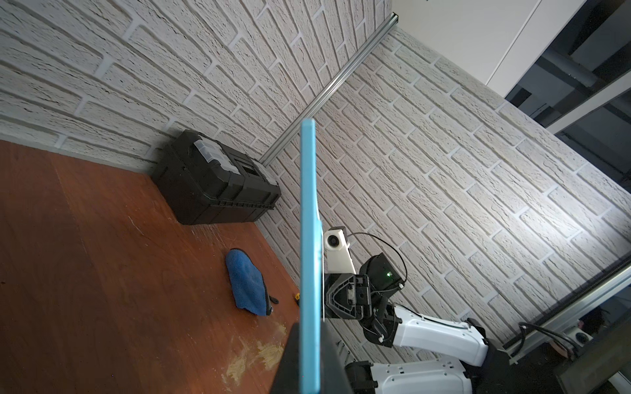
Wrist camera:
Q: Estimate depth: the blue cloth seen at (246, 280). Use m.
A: 0.556
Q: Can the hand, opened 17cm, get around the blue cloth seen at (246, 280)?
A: Yes
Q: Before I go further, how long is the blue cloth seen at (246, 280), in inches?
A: 7.1
